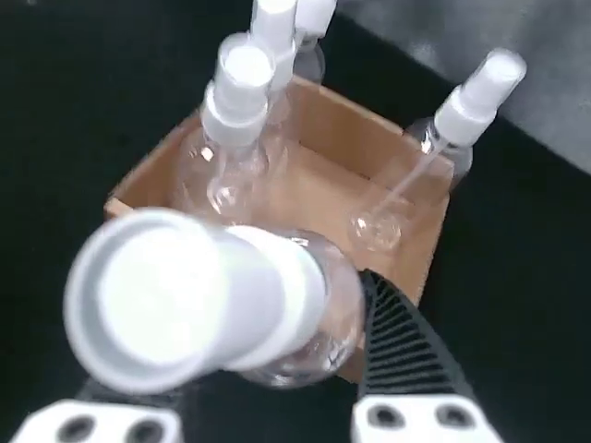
Compared to the point at (512, 61), how much farther from the lens is the point at (558, 219)?

about 155 mm

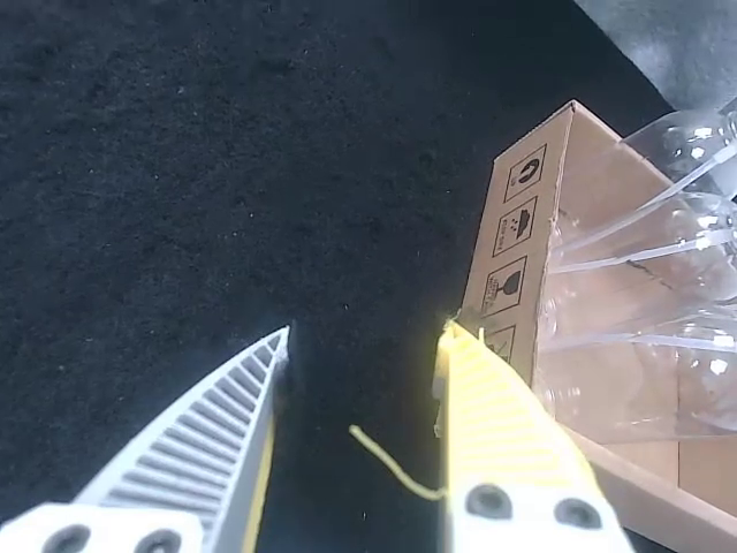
Compared to the point at (457, 441), how much farther from the lens is the point at (667, 409)?

about 173 mm

